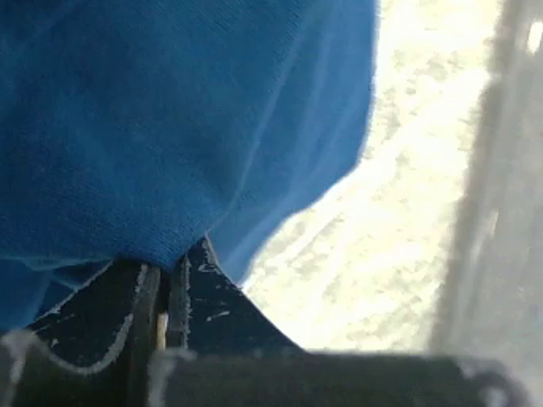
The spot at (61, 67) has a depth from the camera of 0.117 meters.
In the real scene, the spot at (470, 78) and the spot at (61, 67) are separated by 0.275 meters, point to point.
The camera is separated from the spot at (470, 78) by 0.344 meters.
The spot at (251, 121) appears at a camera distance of 0.136 meters.
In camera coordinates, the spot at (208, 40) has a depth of 0.126 meters.
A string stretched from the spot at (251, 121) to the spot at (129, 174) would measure 0.030 meters.
